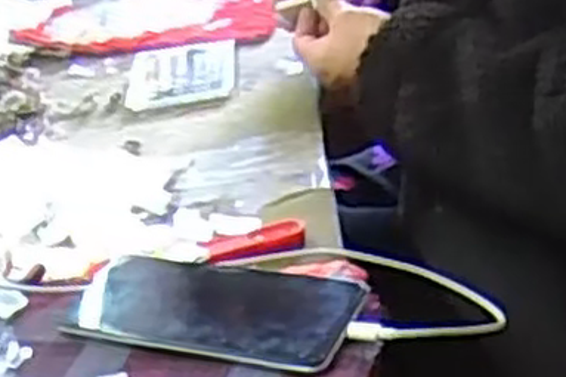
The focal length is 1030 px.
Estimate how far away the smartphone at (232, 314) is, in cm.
57.1
